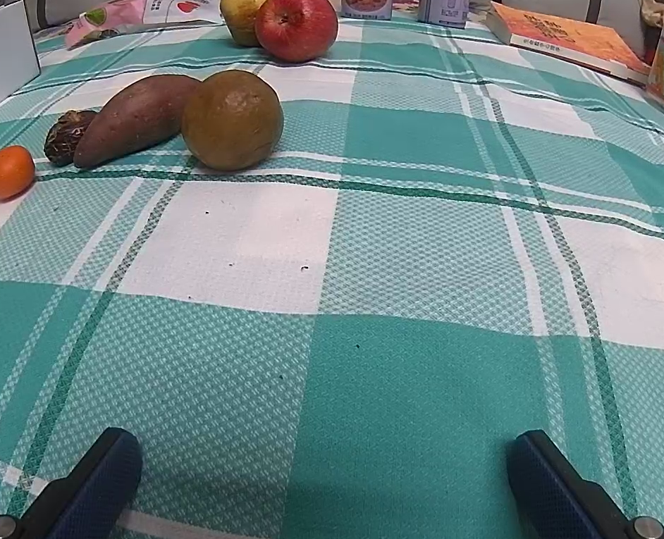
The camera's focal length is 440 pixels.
Is the surface at x=610, y=480 further away from the camera than the surface at x=199, y=265? (Y/N)
N
Give the depth of the surface at x=188, y=63 relative to the camera. I need it in cm. Tell me briefly.
I'd estimate 33.4 centimeters.
checking depth order, the surface at x=143, y=513 or the surface at x=582, y=56 nearer the camera? Tell me briefly.
The surface at x=143, y=513 sits closer.
whats closer to the camera the surface at x=295, y=387 or the surface at x=654, y=285
Tell me briefly.
It's the surface at x=295, y=387.
